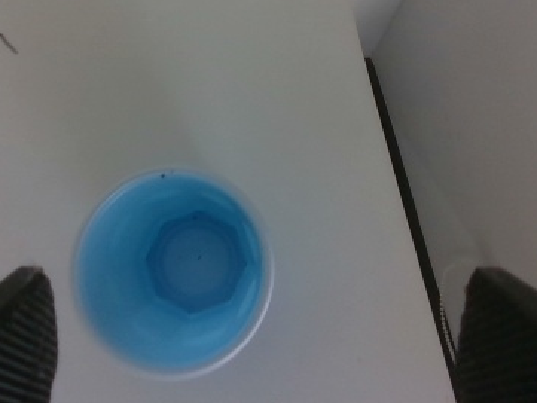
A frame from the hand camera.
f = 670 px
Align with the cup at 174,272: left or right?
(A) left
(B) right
(A) left
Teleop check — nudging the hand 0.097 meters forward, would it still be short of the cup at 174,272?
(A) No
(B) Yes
(B) Yes
